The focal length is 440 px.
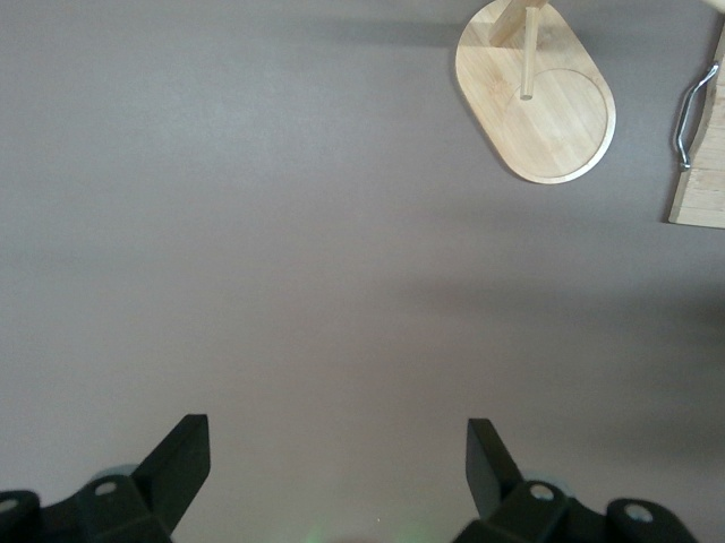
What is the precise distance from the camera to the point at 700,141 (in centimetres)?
49.7

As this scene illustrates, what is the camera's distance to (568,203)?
53.6 centimetres

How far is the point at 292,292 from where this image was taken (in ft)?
1.91

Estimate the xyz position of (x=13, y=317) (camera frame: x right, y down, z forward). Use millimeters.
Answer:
(-497, 58, 612)

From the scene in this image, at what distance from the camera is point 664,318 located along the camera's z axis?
56.6cm

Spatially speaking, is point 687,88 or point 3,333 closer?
point 687,88

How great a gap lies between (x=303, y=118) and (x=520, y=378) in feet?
1.45

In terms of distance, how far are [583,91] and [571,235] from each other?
168 mm

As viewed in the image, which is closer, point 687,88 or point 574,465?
point 687,88

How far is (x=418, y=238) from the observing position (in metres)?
0.56

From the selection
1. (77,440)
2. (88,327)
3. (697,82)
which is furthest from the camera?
(77,440)

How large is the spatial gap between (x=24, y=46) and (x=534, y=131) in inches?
24.12

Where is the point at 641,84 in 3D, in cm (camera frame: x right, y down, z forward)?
(31.6, -22.0, 49.9)

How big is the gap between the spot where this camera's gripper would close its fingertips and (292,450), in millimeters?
528

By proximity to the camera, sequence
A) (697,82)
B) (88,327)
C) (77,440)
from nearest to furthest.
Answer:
(697,82) → (88,327) → (77,440)

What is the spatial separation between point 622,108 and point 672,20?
9.8 centimetres

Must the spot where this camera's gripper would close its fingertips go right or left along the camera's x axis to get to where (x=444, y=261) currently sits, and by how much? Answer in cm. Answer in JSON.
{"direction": "right", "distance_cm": 11.1}

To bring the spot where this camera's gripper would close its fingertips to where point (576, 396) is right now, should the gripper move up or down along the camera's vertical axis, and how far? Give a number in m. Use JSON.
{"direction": "down", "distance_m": 0.103}

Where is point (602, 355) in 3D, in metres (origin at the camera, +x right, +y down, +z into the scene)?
(0.315, 0.106, 0.583)

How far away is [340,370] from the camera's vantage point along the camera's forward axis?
0.61m

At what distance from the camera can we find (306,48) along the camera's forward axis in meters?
0.51

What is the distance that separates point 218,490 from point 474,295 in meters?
0.49

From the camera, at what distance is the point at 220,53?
513 mm

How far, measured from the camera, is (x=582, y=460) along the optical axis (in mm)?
624

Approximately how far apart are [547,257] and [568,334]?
11.0 centimetres

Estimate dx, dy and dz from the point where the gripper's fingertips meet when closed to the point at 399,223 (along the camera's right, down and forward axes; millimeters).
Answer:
(52, -129, 388)

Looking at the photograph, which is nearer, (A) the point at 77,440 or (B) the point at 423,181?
(B) the point at 423,181
